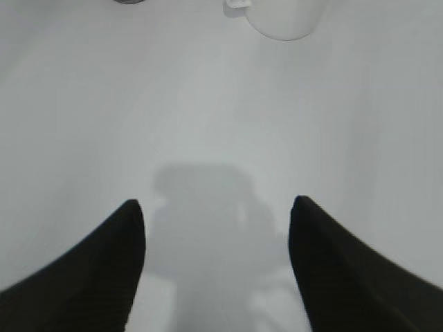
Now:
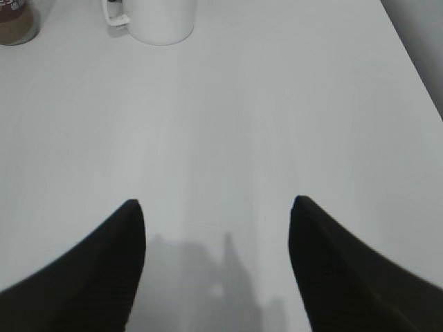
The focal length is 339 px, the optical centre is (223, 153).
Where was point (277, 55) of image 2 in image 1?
[407, 94]
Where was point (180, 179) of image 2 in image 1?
[254, 226]
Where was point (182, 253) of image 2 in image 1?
[236, 314]
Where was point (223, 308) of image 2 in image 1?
out of view
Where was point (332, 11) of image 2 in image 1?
out of view
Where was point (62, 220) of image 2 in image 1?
hidden
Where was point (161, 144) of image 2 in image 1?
[244, 176]
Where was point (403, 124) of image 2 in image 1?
out of view
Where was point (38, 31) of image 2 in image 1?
out of view
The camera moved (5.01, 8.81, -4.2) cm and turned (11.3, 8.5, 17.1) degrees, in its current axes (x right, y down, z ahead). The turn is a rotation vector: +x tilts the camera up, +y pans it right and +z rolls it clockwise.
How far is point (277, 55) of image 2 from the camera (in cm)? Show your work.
In image 1: (407, 94)
Lens distortion: small
Corrected for the turn = (407, 94) rotated by (-11.3, -8.5, -17.1) degrees = (330, 122)
Shift in y = 122 − 55 = 67 px
Pixels from centre = 122 − 153 = -31 px
Depth = (focal length × move down − pixels from centre × move ahead) / shift = (339 × 8.81 − (-31) × (-4.2)) / 67 = (2986.59 − 130.2) / 67 = 2856.39 / 67 = 42.6 cm
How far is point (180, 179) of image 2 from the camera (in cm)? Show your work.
In image 1: (254, 226)
Lens distortion: small
Corrected for the turn = (254, 226) rotated by (-11.3, -8.5, -17.1) degrees = (236, 293)
Shift in y = 293 − 179 = 114 px
Pixels from centre = 293 − 153 = 140 px
Depth = (focal length × move down − pixels from centre × move ahead) / shift = (339 × 8.81 − 140 × (-4.2)) / 114 = (2986.59 − (-588)) / 114 = 3574.59 / 114 = 31.4 cm
